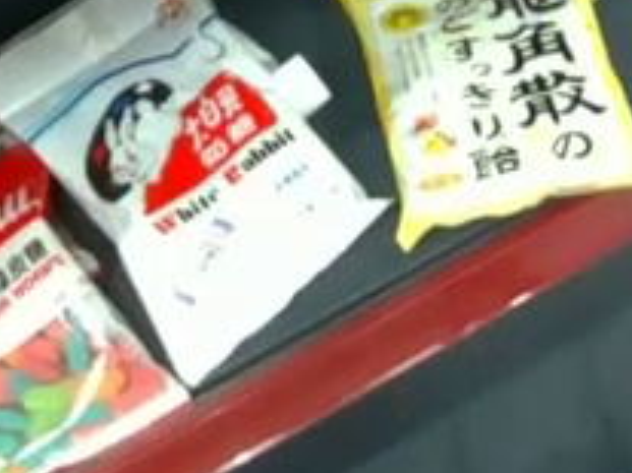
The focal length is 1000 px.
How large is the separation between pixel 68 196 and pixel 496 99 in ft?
0.775

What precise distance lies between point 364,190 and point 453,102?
0.066 metres

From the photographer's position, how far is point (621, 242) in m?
0.534

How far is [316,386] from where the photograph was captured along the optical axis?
0.518m

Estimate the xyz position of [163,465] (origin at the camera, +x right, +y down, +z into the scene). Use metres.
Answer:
(-0.076, 0.113, 0.511)

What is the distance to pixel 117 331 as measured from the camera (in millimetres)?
509

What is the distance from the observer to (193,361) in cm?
50.6

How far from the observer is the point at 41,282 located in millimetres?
509

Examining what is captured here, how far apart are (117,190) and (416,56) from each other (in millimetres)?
178

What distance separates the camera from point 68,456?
49.7 centimetres

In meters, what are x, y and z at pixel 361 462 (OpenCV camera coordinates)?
(0.038, 0.189, 0.871)

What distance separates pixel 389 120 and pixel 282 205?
0.251 feet

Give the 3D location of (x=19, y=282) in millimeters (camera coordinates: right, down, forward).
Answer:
(-150, 23, 511)

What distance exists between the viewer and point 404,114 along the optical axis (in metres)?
0.533

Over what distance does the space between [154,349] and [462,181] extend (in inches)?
7.11

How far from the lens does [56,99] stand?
554 mm

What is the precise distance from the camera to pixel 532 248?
1.695 ft

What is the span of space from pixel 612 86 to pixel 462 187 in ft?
0.318
